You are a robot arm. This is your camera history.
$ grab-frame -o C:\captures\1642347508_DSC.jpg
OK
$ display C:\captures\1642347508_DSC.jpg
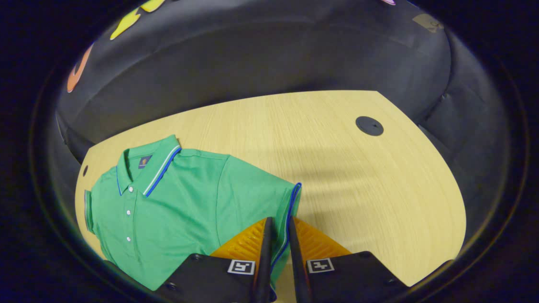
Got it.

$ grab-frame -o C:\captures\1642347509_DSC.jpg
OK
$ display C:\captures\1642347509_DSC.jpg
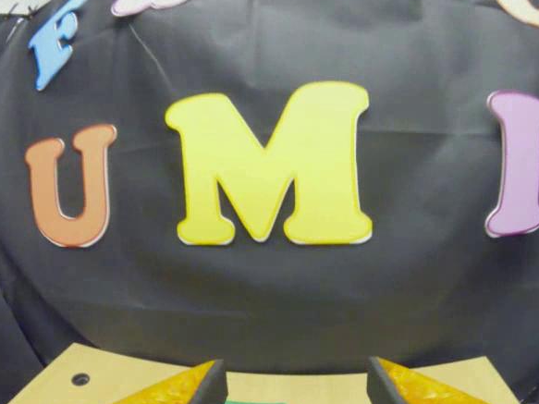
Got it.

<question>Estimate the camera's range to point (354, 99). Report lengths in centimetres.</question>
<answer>The range from the camera to point (354, 99) is 47.7 centimetres.</answer>
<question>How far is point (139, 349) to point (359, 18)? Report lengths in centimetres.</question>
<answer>The distance separating point (139, 349) and point (359, 18) is roughly 97.4 centimetres.</answer>
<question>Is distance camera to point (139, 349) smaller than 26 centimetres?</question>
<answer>no</answer>
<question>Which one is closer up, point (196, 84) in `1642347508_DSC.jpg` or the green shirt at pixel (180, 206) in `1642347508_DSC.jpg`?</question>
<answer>For point (196, 84) in `1642347508_DSC.jpg` versus the green shirt at pixel (180, 206) in `1642347508_DSC.jpg`, closer to the camera is the green shirt at pixel (180, 206) in `1642347508_DSC.jpg`.</answer>
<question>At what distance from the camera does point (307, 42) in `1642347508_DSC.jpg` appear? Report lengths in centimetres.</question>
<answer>Seen from the camera, point (307, 42) in `1642347508_DSC.jpg` lies at a depth of 22.6 centimetres.</answer>
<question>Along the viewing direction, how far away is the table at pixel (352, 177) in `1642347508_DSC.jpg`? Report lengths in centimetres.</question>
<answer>From where the picture was taken, the table at pixel (352, 177) in `1642347508_DSC.jpg` is about 16.6 centimetres away.</answer>
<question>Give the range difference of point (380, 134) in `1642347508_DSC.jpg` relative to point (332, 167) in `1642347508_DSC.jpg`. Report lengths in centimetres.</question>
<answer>Subtracting the depth of point (332, 167) in `1642347508_DSC.jpg` from that of point (380, 134) in `1642347508_DSC.jpg` gives 3.0 centimetres.</answer>
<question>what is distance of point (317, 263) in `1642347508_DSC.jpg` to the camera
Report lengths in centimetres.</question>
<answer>In camera coordinates, point (317, 263) in `1642347508_DSC.jpg` has a depth of 6.0 centimetres.</answer>
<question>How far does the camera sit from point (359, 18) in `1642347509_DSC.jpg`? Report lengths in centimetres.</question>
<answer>The camera sees point (359, 18) in `1642347509_DSC.jpg` at a depth of 46.6 centimetres.</answer>
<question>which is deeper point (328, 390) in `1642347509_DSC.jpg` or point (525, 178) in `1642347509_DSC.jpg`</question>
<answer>Of point (328, 390) in `1642347509_DSC.jpg` and point (525, 178) in `1642347509_DSC.jpg`, the more distant from the viewpoint is point (328, 390) in `1642347509_DSC.jpg`.</answer>
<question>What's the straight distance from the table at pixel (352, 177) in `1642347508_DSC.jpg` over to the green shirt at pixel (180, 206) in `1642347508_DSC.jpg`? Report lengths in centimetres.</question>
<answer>The estimated distance from the green shirt at pixel (180, 206) in `1642347508_DSC.jpg` to the table at pixel (352, 177) in `1642347508_DSC.jpg` is 21.7 centimetres.</answer>
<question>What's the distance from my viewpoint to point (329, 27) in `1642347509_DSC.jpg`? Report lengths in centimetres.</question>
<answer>Looking through the camera, point (329, 27) in `1642347509_DSC.jpg` is about 47.7 centimetres away.</answer>
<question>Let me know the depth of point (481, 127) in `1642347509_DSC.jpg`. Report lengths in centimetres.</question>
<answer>The photo places point (481, 127) in `1642347509_DSC.jpg` at a depth of 42.8 centimetres.</answer>
